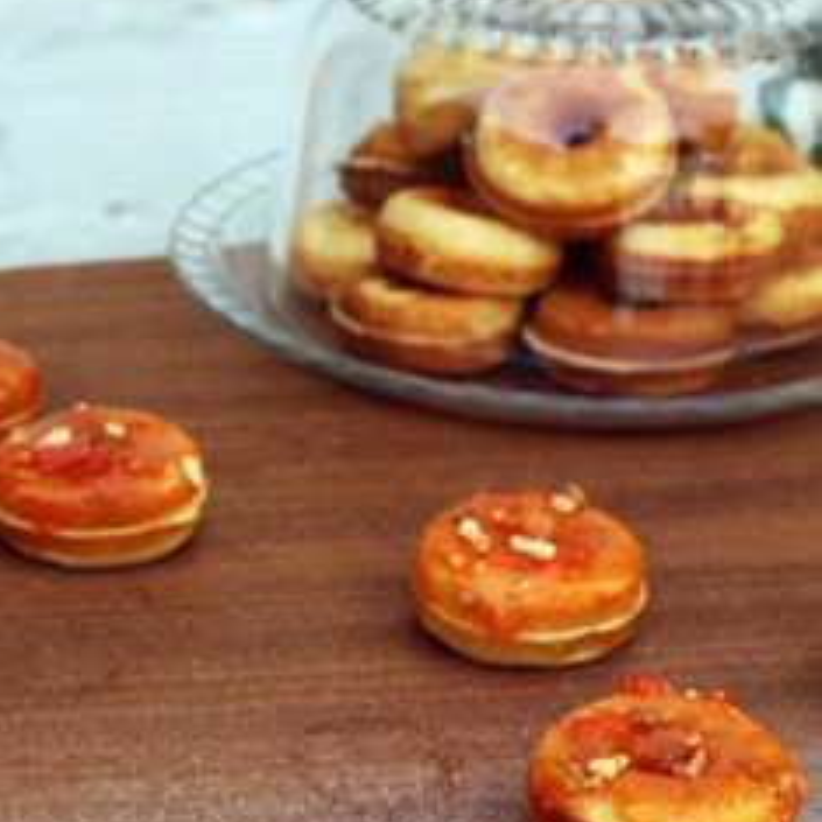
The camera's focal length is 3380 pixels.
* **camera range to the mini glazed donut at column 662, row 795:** 86 centimeters
